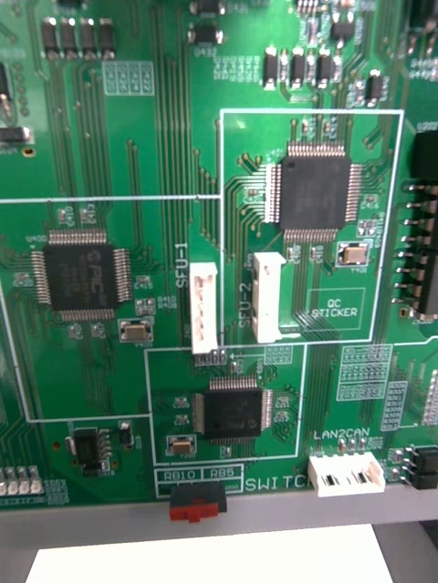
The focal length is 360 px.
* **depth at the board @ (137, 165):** 5 centimetres
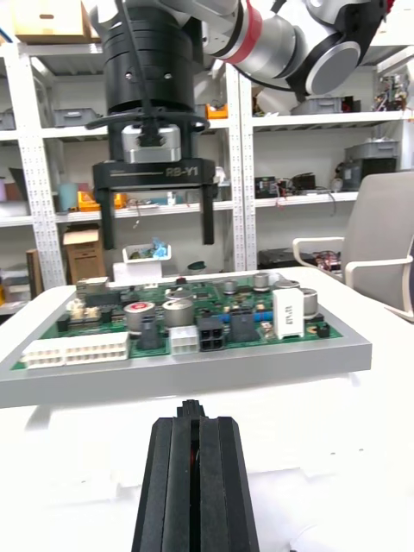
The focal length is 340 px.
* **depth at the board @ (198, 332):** 18 centimetres
